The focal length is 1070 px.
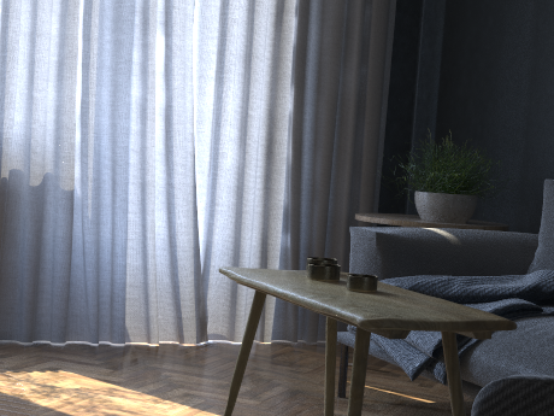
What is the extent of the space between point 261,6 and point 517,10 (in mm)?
1047

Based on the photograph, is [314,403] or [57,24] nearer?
[314,403]

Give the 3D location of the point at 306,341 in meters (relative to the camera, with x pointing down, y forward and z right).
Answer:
(0.60, 4.77, 0.13)

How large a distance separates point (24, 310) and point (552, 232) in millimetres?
2047

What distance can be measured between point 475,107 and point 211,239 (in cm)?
127

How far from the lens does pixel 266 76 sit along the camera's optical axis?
4.61 meters

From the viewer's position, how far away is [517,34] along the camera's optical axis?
4.40 meters

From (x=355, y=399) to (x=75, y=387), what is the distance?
1.80 m

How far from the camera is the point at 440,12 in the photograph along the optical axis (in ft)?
16.2

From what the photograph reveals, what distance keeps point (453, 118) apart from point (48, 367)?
212cm

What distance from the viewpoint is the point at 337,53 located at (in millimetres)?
4679

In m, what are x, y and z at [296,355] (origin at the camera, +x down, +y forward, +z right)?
(0.61, 4.42, 0.08)

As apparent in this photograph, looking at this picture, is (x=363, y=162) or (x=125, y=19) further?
(x=363, y=162)

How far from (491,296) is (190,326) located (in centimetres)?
167

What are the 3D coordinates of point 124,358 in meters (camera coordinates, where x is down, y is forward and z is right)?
(0.58, 4.07, -0.59)

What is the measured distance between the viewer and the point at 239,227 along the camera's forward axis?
4.57 meters

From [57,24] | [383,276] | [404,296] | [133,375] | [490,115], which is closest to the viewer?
[404,296]

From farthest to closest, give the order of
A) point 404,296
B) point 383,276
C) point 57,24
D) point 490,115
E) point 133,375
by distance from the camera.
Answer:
point 490,115
point 57,24
point 133,375
point 383,276
point 404,296

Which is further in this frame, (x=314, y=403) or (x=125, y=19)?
(x=125, y=19)

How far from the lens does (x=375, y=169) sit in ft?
15.8

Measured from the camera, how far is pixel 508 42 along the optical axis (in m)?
4.45

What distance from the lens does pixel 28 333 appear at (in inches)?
166

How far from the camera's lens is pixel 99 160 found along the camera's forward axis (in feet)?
14.1
